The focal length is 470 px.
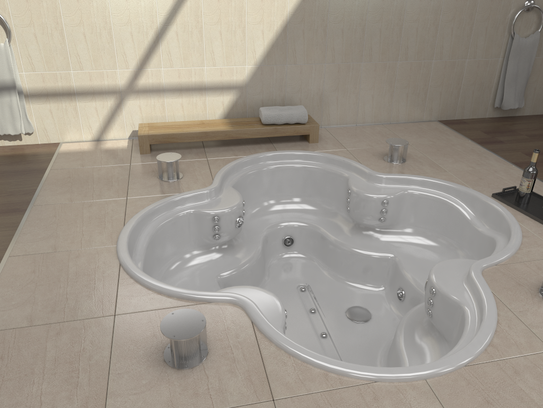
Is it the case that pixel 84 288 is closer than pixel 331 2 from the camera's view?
Yes

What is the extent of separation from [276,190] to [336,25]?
131 cm

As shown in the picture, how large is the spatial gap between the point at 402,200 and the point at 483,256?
57 cm

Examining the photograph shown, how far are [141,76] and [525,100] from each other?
10.6 feet

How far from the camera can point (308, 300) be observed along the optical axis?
2884mm

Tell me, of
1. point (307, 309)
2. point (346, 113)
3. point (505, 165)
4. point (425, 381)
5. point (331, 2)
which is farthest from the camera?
point (346, 113)

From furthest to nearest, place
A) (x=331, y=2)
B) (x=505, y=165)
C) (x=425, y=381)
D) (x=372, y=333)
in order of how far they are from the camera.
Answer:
(x=331, y=2) → (x=505, y=165) → (x=372, y=333) → (x=425, y=381)

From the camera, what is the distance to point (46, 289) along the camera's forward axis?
1908 millimetres

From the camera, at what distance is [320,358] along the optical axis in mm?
1568

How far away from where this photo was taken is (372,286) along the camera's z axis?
9.73ft

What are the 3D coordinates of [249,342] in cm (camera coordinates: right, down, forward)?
(-8, 49, 166)

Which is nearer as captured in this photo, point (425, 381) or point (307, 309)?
point (425, 381)

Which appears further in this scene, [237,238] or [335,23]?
[335,23]

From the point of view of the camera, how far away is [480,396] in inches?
57.7

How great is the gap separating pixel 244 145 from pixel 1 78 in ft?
5.41

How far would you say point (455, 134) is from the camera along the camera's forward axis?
370cm

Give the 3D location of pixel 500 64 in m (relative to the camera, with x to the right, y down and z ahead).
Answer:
(1.90, -1.16, 3.91)

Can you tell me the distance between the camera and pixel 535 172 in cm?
254

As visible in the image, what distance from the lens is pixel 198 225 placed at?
267 cm

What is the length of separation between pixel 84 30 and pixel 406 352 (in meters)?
2.78

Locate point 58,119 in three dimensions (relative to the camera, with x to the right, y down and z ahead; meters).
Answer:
(-1.51, -0.60, 3.33)

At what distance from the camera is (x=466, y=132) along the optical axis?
12.3 feet

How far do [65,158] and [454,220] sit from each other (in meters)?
2.53
